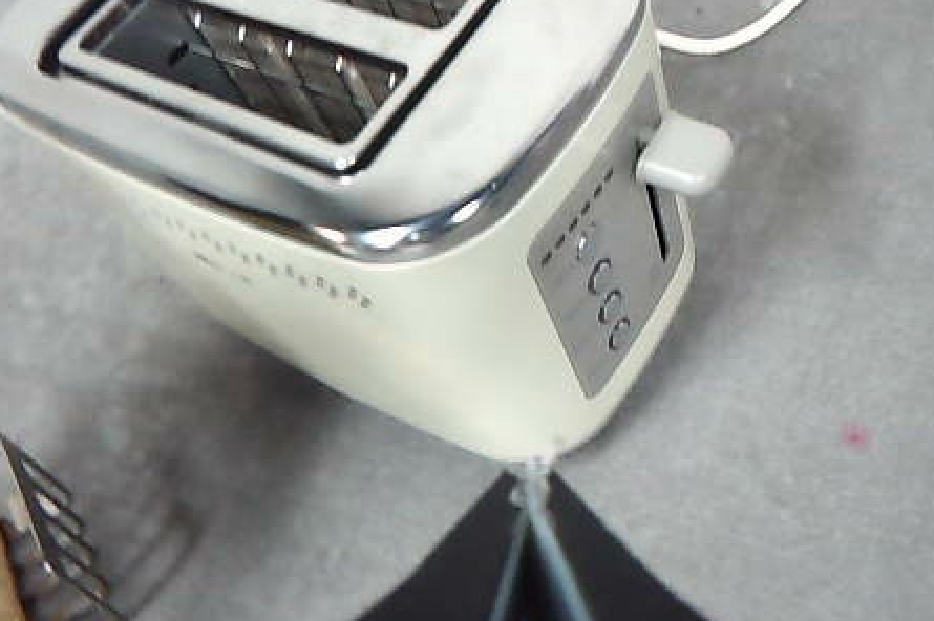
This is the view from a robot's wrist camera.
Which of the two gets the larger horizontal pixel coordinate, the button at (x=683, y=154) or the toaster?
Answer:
the button
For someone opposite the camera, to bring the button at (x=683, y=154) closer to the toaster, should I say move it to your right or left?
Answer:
right
